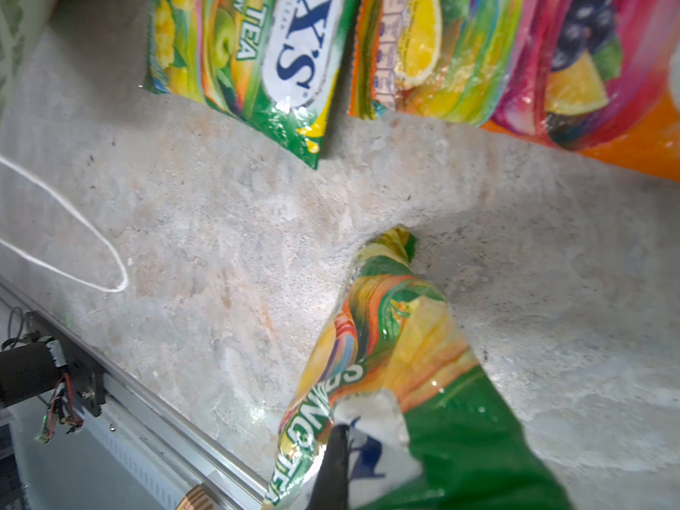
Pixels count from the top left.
Q1. I'd like the distance from the camera to the point at x=558, y=229. Round it.
A1. About 12 centimeters.

Q2. I'd like the distance from the camera to the point at x=560, y=270. Round it.
A2. About 12 centimeters.

Q3. I'd like the distance from the camera to the point at x=230, y=185. Round it.
A3. About 22 centimeters.

Q4. I'd like the distance from the camera to the point at x=474, y=37. Round it.
A4. About 10 centimeters.

Q5. I'd like the distance from the camera to the point at x=370, y=27. Round it.
A5. About 13 centimeters.

